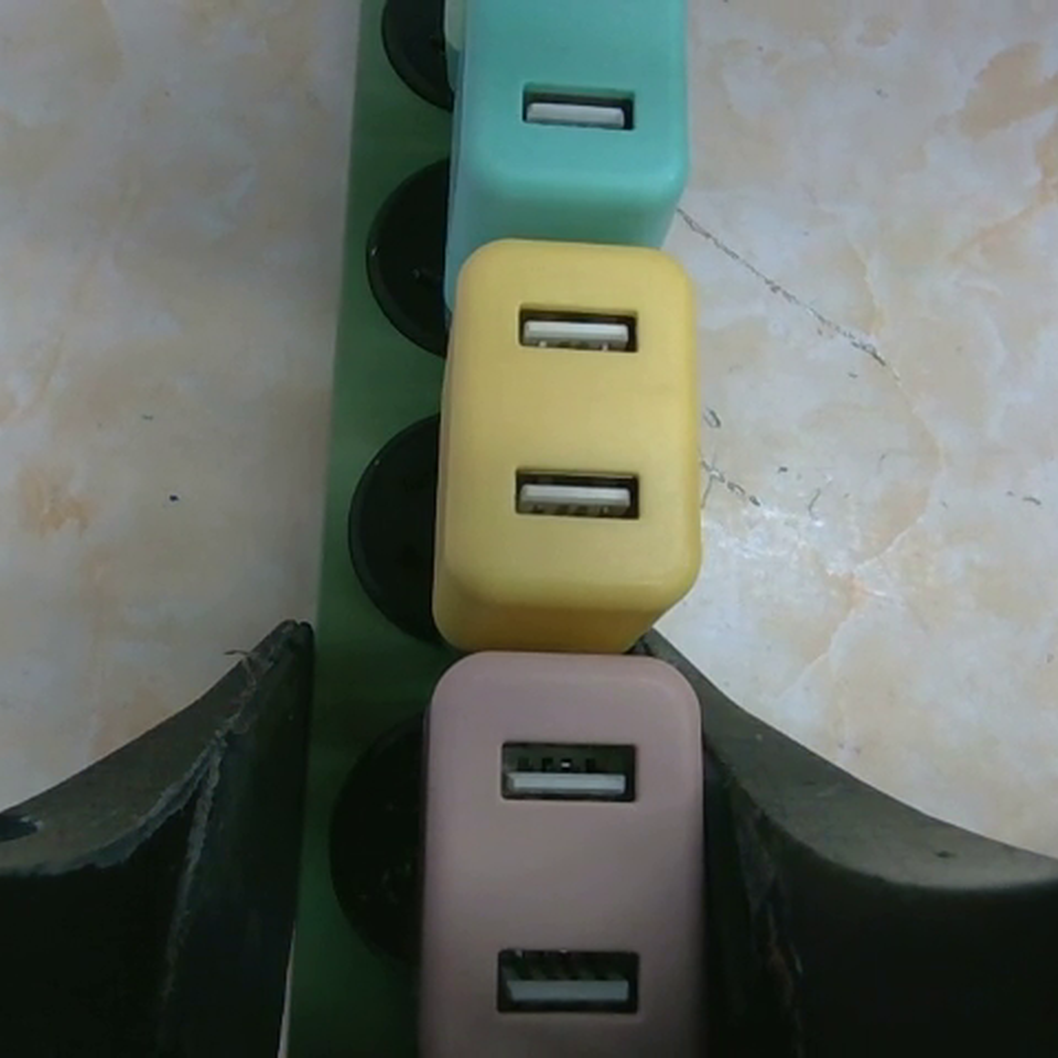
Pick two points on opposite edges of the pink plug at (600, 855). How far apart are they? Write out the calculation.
Real size ≈ 2.6 cm
Endpoints: (422, 855), (704, 855)
Size in pixels = 704 - 422 = 282 px
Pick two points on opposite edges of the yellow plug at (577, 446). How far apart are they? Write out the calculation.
Real size ≈ 2.6 cm
Endpoints: (439, 444), (699, 448)
Size in pixels = sqrt((699 - 439)^2 + (448 - 444)^2) = 260 px
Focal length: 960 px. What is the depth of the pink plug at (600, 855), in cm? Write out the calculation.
Depth = focal length * real size / size in pixels = 960 * 2.6 / 282 = 8.9 cm
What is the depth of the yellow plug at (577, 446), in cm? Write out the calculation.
Depth = focal length * real size / size in pixels = 960 * 2.6 / 260 = 9.6 cm
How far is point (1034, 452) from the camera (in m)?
0.181
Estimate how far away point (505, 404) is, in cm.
9.4
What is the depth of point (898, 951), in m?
0.051
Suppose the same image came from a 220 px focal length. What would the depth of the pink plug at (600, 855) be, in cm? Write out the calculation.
Depth = focal length * real size / size in pixels = 220 * 2.6 / 282 = 2.0 cm
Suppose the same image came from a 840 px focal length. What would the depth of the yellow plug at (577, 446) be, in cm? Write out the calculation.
Depth = focal length * real size / size in pixels = 840 * 2.6 / 260 = 8.4 cm
